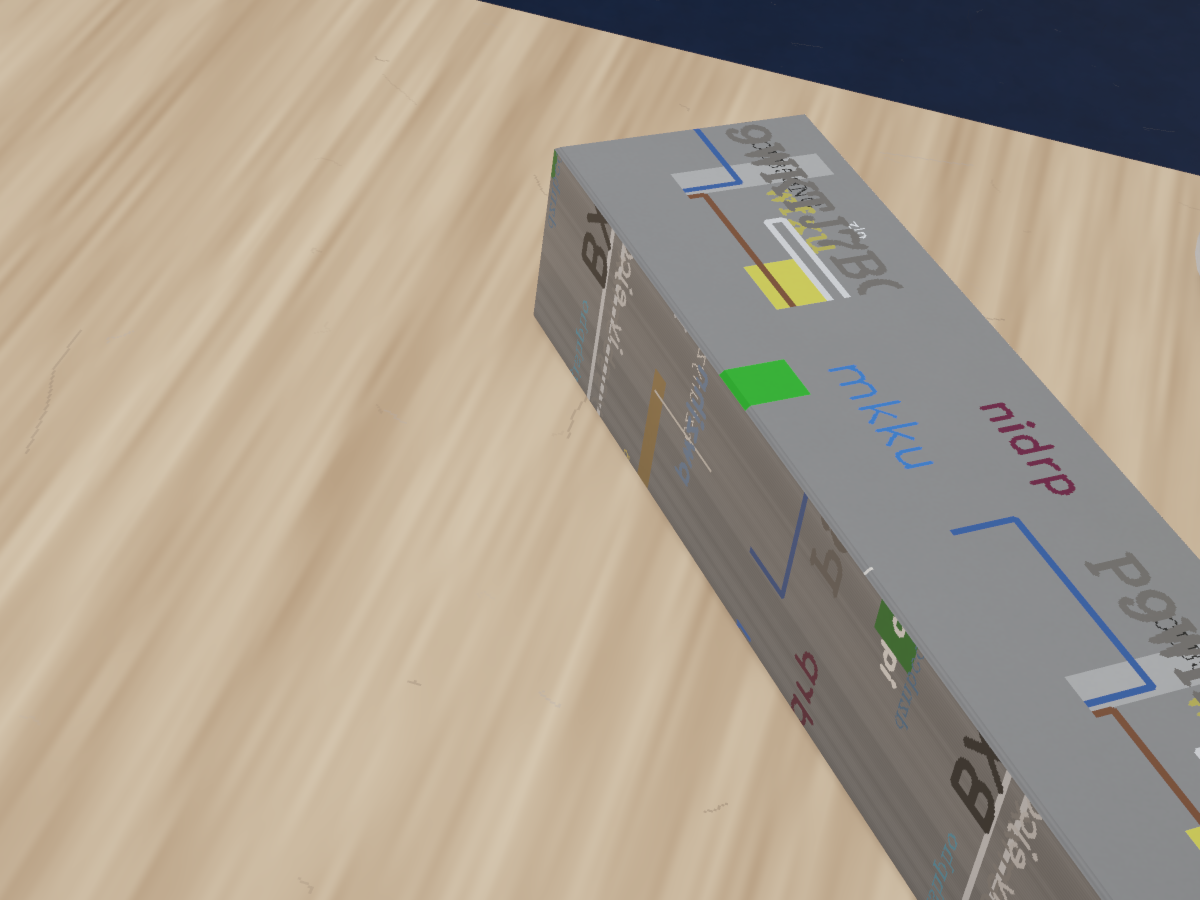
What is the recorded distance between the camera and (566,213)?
0.383m

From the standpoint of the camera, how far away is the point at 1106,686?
297 millimetres

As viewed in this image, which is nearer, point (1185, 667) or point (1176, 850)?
point (1176, 850)

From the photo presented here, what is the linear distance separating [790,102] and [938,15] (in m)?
1.676

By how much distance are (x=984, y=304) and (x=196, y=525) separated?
0.159m

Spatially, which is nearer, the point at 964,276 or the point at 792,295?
the point at 792,295

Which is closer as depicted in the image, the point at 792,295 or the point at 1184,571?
the point at 1184,571

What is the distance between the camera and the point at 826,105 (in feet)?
1.563

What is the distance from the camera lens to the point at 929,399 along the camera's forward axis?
1.117ft

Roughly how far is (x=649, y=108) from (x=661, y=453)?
125 millimetres

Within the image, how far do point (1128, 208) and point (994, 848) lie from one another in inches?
8.05

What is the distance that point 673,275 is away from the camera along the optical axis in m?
0.357

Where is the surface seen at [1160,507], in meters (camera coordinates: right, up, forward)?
(0.096, -0.010, 0.386)

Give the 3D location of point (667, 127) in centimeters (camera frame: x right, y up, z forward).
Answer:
(1.4, 6.6, 46.2)

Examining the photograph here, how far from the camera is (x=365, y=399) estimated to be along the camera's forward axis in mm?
383

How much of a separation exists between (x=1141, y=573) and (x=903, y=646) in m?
0.038

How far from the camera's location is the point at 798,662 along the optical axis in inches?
13.10

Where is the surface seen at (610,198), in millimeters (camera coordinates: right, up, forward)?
(2, 41, 372)

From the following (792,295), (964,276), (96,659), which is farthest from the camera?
(964,276)

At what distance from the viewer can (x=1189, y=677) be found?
300 mm

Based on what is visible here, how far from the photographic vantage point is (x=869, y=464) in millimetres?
327

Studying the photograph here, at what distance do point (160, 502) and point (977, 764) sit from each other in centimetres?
13.9

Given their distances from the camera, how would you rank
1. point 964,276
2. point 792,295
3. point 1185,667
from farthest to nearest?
point 964,276
point 792,295
point 1185,667
